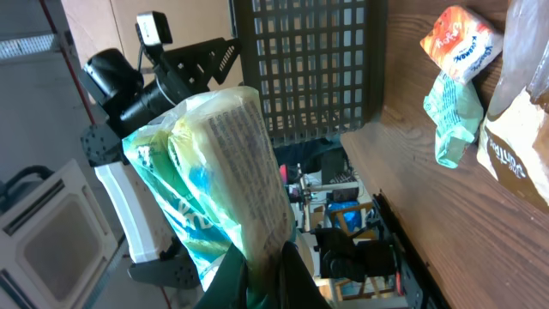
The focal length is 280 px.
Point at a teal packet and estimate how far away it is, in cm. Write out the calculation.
Pixel: (452, 106)
Endpoints: (435, 158), (462, 85)
Apparent size = √((462 - 435)² + (158 - 85)²) = 78 px
True size ≈ 8.1 cm
Distance from the camera = focal length × true size / apparent size = 280 × 8.1 / 78 = 29.1 cm
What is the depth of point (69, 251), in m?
2.963
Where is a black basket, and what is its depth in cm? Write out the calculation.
Pixel: (313, 39)
Endpoints: (244, 73), (383, 73)
Apparent size = 383 - 244 = 139 px
True size ≈ 27.1 cm
Distance from the camera = focal length × true size / apparent size = 280 × 27.1 / 139 = 54.6 cm
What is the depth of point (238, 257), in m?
0.077
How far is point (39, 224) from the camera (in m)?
2.690
